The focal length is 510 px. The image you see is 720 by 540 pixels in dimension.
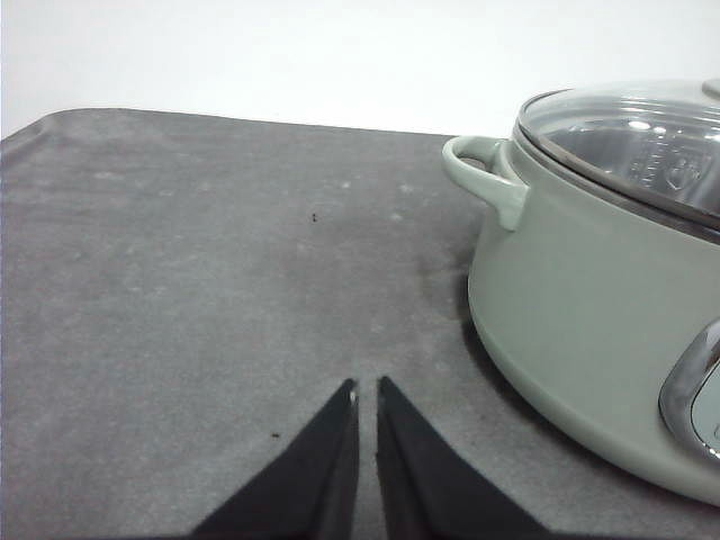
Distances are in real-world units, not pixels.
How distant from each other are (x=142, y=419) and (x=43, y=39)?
61.1cm

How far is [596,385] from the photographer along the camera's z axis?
23.1 cm

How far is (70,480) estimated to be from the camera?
0.229 meters

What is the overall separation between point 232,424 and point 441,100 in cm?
57.3

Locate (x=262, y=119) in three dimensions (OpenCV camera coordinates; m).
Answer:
(-0.156, -0.209, 0.716)

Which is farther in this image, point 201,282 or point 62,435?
point 201,282

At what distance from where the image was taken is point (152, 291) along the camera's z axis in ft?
1.157

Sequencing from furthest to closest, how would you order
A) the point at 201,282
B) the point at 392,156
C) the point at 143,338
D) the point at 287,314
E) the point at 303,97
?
the point at 303,97 → the point at 392,156 → the point at 201,282 → the point at 287,314 → the point at 143,338

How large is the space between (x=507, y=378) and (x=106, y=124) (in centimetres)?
59.8

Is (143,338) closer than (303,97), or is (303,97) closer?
(143,338)

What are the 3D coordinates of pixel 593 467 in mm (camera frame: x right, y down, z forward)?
(111, 100, 260)

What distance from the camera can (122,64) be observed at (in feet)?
2.188

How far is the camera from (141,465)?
23.9cm

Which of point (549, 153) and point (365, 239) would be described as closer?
point (549, 153)

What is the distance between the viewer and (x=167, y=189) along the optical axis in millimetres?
496

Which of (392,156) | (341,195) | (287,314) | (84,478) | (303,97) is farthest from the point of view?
(303,97)

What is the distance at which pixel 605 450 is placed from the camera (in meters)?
0.242

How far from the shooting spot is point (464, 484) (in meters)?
0.081

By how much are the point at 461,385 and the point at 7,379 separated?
0.250 meters

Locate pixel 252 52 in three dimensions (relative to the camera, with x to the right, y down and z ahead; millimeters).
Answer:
(-158, -281, 665)

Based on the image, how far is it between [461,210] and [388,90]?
0.893ft

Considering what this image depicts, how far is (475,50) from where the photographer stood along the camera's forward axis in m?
0.680

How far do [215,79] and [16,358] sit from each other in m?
0.496
